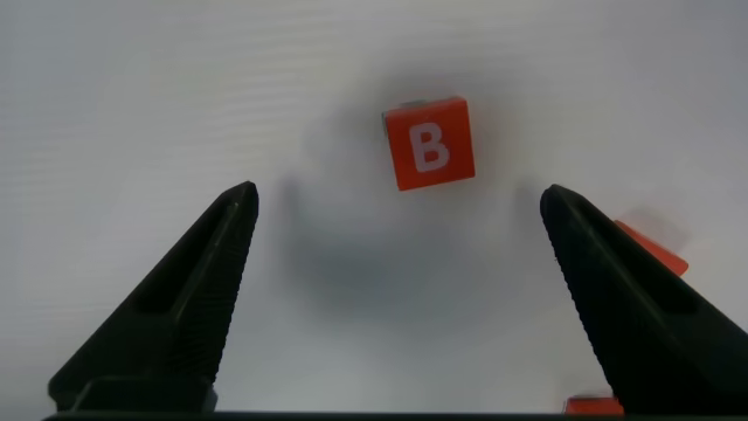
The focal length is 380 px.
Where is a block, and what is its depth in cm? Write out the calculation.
Pixel: (427, 126)
Opposite edges: (423, 102), (439, 183)
Apparent size = √((439 - 423)² + (183 - 102)²) = 83 px
Real size ≈ 3.1 cm
Distance from the camera = focal length · real size / apparent size = 380 · 3.1 / 83 = 14.2 cm
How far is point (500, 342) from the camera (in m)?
0.192
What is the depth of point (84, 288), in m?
0.185
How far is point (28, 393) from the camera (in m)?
0.210
